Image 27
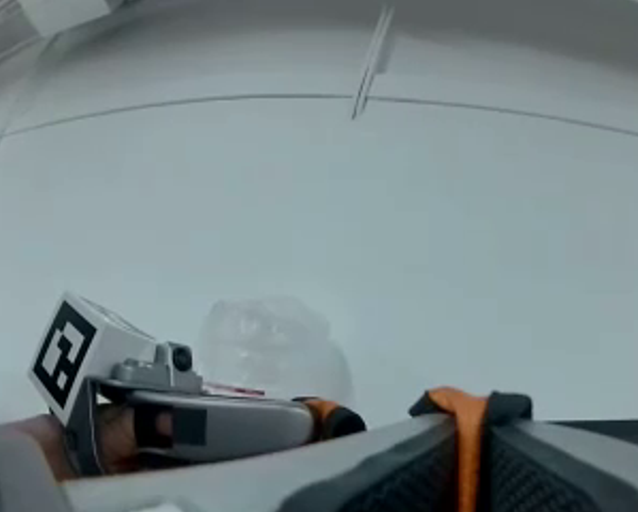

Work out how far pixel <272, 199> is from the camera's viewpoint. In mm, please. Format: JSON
{"result_mm": 1076}
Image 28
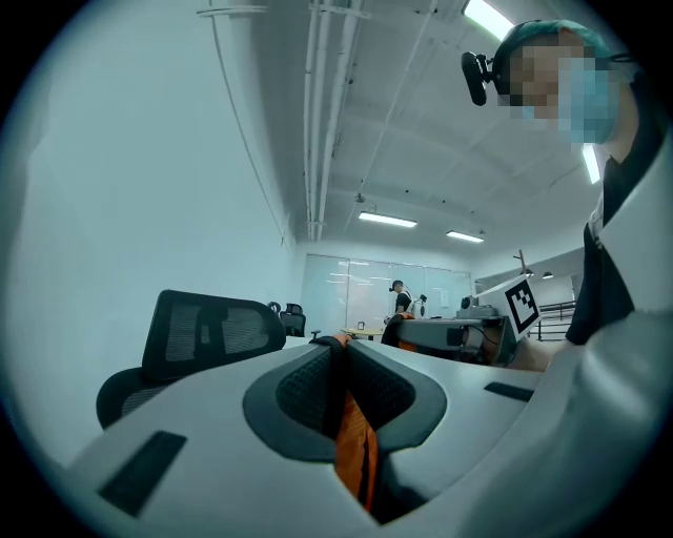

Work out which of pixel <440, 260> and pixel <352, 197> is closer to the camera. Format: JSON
{"result": "pixel <352, 197>"}
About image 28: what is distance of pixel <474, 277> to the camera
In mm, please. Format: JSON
{"result_mm": 4513}
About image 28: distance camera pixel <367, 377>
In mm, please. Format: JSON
{"result_mm": 77}
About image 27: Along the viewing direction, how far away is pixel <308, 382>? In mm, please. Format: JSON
{"result_mm": 686}
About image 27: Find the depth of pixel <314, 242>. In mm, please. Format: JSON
{"result_mm": 979}
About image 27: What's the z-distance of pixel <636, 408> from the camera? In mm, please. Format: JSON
{"result_mm": 531}
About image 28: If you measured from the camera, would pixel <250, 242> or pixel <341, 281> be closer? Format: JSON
{"result": "pixel <250, 242>"}
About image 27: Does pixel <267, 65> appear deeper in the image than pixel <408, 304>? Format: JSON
{"result": true}
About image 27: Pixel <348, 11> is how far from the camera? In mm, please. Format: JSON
{"result_mm": 1389}
